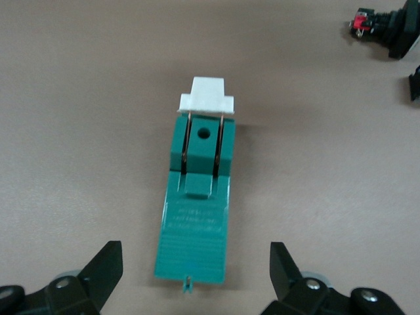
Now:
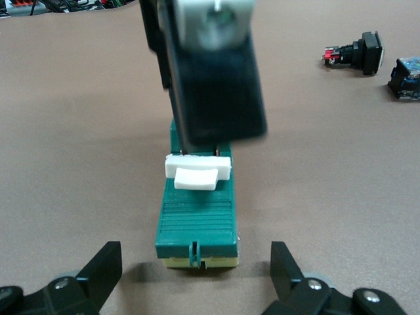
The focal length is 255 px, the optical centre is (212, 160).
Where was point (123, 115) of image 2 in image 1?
[115, 81]
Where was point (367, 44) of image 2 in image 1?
[407, 21]
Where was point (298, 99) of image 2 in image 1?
[310, 85]
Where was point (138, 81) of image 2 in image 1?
[130, 24]
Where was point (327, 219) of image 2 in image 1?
[305, 241]
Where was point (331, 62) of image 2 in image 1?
[359, 33]
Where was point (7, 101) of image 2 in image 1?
out of view
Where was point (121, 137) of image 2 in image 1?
[114, 115]
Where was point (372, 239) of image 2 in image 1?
[337, 264]
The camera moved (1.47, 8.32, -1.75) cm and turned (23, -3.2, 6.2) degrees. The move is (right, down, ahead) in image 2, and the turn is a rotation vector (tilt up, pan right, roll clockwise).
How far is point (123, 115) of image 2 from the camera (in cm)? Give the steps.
Same point in image 1: (115, 81)
Lens distortion: small
Corrected for the turn = (115, 81) rotated by (-23, 3.2, -6.2) degrees = (132, 196)
Shift in y = 196 - 115 = 81 px
Pixels from centre = 196 - 160 = 36 px
Depth = (focal length * move down - pixels from centre * move ahead) / shift = (255 * 8.32 - 36 * (-1.75)) / 81 = (2121.6 - (-63)) / 81 = 2184.6 / 81 = 27.0 cm
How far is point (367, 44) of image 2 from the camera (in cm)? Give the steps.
Same point in image 1: (407, 21)
Lens distortion: small
Corrected for the turn = (407, 21) rotated by (-23, 3.2, -6.2) degrees = (392, 114)
Shift in y = 114 - 44 = 70 px
Pixels from centre = 114 - 160 = -46 px
Depth = (focal length * move down - pixels from centre * move ahead) / shift = (255 * 8.32 - (-46) * (-1.75)) / 70 = (2121.6 - 80.5) / 70 = 2041.1 / 70 = 29.2 cm
